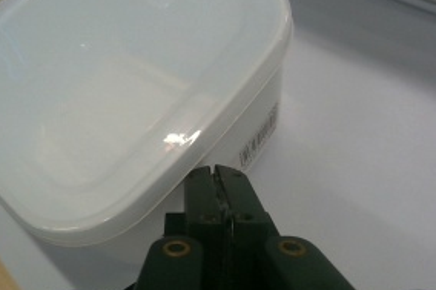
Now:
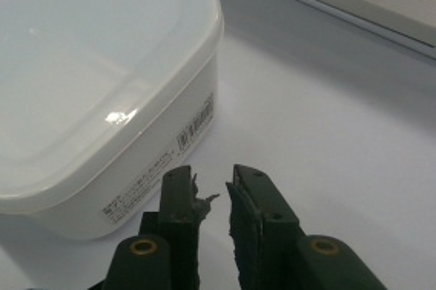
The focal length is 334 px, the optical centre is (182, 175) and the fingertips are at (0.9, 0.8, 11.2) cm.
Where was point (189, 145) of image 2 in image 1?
[251, 159]
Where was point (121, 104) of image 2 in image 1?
[182, 122]
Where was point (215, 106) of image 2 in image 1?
[279, 115]
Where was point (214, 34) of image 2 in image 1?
[283, 39]
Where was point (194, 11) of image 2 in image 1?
[264, 15]
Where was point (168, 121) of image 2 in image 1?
[232, 138]
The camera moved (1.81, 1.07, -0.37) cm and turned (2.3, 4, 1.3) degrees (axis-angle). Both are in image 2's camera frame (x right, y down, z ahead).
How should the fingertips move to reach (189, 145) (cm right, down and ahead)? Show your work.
In image 1: (251, 159)
Lens distortion: small
With the camera's turn undone = (251, 159) rotated by (-2.3, -4, -1.3) degrees = (227, 171)
Parallax in x = 227 − 189 = 38 px
Pixels from centre = 227 − 182 = 45 px
Depth = (focal length × move right − pixels from centre × move ahead) ÷ parallax = (334 × 1.81 − 45 × (-0.37)) ÷ 38 = (604.54 − (-16.65)) ÷ 38 = 621.19 ÷ 38 = 16.3 cm
Right of the camera = (x − centre x) × depth ÷ focal length = (189 − 182) × 16.3 ÷ 334 = 0.3 cm
Down from the camera = (y − centre y) × depth ÷ focal length = (145 − 175) × 16.3 ÷ 334 = -1.5 cm
From the fingertips = (right, down, depth) − fingertips = (0.3, -1.5, 16.3) − (0.9, 0.8, 11.2) = (-0.6, -2.3, 5.1) cm
Between the fingers? no
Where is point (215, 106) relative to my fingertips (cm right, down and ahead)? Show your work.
In image 1: (279, 115)
Lens distortion: small
With the camera's turn undone = (279, 115) rotated by (-2.3, -4, -1.3) degrees = (252, 128)
Parallax in x = 252 − 215 = 37 px
Pixels from centre = 252 − 182 = 70 px
Depth = (focal length × move right − pixels from centre × move ahead) ÷ parallax = (334 × 1.81 − 70 × (-0.37)) ÷ 37 = (604.54 − (-25.9)) ÷ 37 = 630.44 ÷ 37 = 17.0 cm
Right of the camera = (x − centre x) × depth ÷ focal length = (215 − 182) × 17.0 ÷ 334 = 1.7 cm
Down from the camera = (y − centre y) × depth ÷ focal length = (106 − 175) × 17.0 ÷ 334 = -3.5 cm
From the fingertips = (right, down, depth) − fingertips = (1.7, -3.5, 17.0) − (0.9, 0.8, 11.2) = (0.8, -4.3, 5.8) cm
Between the fingers? no
